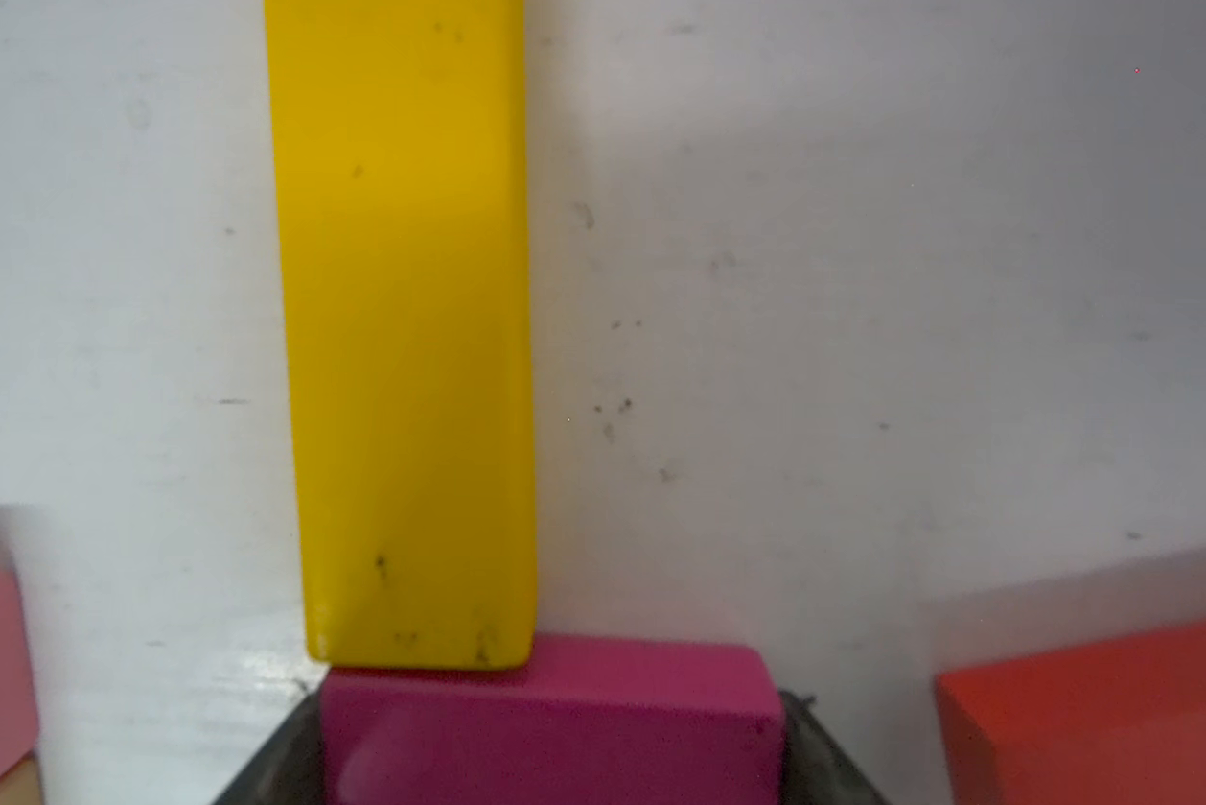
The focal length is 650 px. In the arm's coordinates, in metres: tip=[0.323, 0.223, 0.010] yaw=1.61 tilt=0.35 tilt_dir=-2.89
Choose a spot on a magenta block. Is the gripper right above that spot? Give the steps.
Magenta block: at (551, 770)
Spot straight below the gripper: (564, 736)
Gap right in the picture ≈ -0.002 m
Gap up in the picture ≈ 0.005 m, after correcting for the viewing angle (in raw pixels, the point is below the landing spot)
Picture right, in the arm's axes = (cos(yaw), sin(yaw)) = (cos(1.61), sin(1.61)) = (-0.039, 0.999)
Picture up, in the arm's axes = (-sin(yaw), cos(yaw)) = (-0.999, -0.039)
Move = gap right × picture right + gap up × picture up = -0.002 × (-0.039, 0.999) + 0.005 × (-0.999, -0.039) = (-0.005, -0.002) m
Goal = tip + move = (0.323, 0.223) + (-0.005, -0.002) = (0.318, 0.221) m
Length of the move = √((-0.005)² + (-0.002)²) = 0.005 m
Lined up (within 0.02 m)? 0.005 < 0.02, so yes
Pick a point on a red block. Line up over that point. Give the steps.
Red block: at (1204, 746)
Spot straight below the gripper: (564, 736)
Gap right in the picture ≈ 0.076 m
Gap up in the picture ≈ 0.011 m
Picture right, in the arm's axes = (cos(yaw), sin(yaw)) = (cos(1.61), sin(1.61)) = (-0.039, 0.999)
Picture up, in the arm's axes = (-sin(yaw), cos(yaw)) = (-0.999, -0.039)
Move = gap right × picture right + gap up × picture up = 0.076 × (-0.039, 0.999) + 0.011 × (-0.999, -0.039) = (-0.014, 0.075) m
Goal = tip + move = (0.323, 0.223) + (-0.014, 0.075) = (0.309, 0.298) m
Length of the move = √((-0.014)² + 0.075²) = 0.076 m
Lined up to begin with (within 0.02 m)? 0.076 ≥ 0.02, so no
